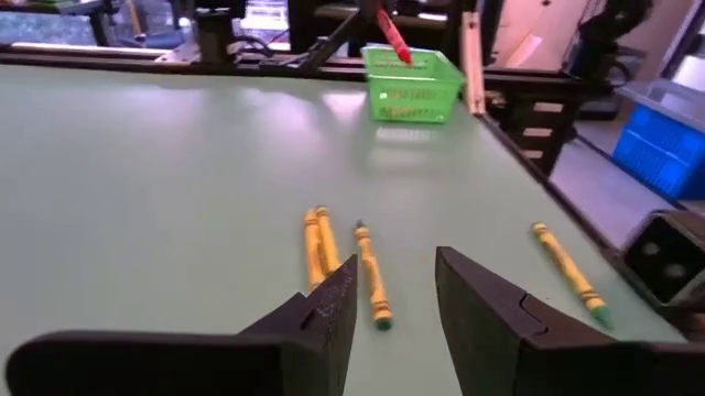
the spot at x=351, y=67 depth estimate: 57.6 cm
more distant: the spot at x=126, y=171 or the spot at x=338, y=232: the spot at x=126, y=171
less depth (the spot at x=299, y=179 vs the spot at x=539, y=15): the spot at x=299, y=179
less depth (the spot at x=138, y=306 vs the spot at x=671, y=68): the spot at x=138, y=306
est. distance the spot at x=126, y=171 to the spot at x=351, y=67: 38.1 cm
